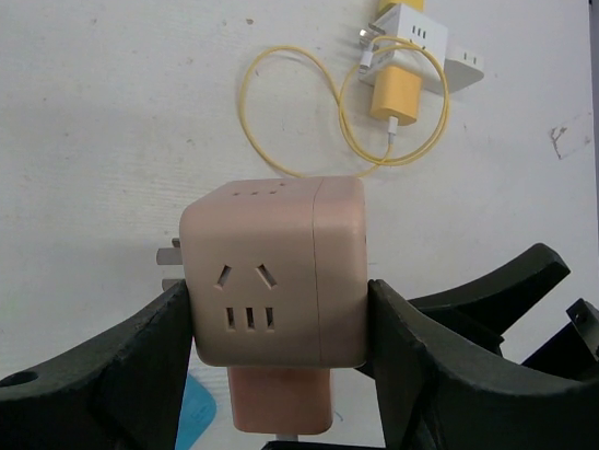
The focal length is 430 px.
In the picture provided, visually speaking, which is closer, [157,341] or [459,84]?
[157,341]

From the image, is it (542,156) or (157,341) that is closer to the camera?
(157,341)

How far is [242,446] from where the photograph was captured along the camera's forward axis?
0.358 metres

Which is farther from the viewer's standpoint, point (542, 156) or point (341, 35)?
point (542, 156)

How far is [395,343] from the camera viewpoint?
0.346ft

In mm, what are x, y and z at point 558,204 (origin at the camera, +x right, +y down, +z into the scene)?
(348, -28, 562)

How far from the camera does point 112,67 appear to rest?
326 mm

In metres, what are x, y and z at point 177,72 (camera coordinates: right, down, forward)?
(-0.100, -0.125, 0.348)

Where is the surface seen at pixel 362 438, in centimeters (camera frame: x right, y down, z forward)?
(6.1, 20.5, 40.9)

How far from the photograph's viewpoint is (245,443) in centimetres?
35.9

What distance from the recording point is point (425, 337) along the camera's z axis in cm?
9.3

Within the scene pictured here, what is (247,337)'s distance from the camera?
13.2cm

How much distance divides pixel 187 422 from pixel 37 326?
0.418 feet

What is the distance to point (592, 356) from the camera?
0.557 ft

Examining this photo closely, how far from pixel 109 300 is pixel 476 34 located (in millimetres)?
496

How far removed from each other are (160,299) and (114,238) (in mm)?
219

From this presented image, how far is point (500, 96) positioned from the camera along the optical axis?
521 mm

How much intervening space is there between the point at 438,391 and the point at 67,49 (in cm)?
34.8

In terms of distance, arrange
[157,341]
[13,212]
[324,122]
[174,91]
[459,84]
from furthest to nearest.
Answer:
1. [459,84]
2. [324,122]
3. [174,91]
4. [13,212]
5. [157,341]

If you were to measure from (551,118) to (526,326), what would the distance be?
28.1cm

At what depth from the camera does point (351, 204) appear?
0.124 meters

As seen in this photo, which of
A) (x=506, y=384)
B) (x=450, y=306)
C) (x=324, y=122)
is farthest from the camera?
(x=324, y=122)

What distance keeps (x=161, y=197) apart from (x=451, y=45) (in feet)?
1.008
